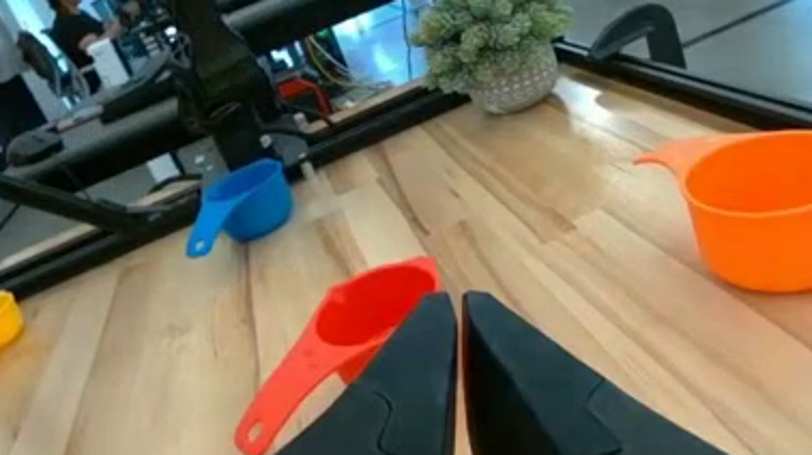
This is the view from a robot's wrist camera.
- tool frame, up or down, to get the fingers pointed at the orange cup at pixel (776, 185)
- Down.
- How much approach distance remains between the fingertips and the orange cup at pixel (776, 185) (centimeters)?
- 26.1 cm.
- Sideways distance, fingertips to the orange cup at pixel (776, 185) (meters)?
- Right: 0.197 m.
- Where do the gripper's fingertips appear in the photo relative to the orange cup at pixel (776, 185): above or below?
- Below.
